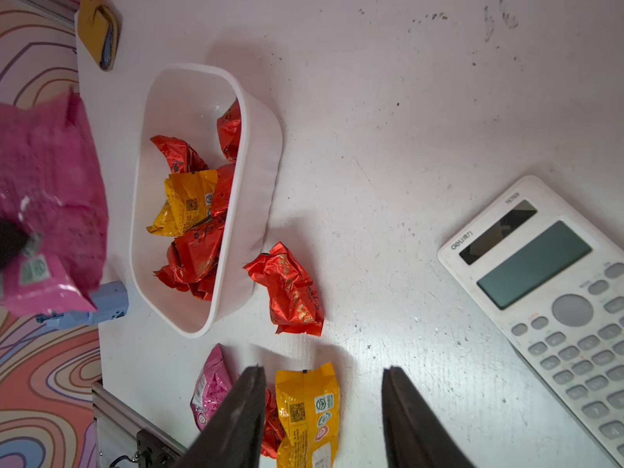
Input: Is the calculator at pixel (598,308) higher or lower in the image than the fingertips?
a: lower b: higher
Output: b: higher
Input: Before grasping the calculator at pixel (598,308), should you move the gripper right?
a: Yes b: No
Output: a: Yes
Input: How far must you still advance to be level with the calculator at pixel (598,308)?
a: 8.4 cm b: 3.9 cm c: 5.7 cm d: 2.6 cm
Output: c: 5.7 cm
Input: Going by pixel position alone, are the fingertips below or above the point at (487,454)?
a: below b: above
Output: b: above
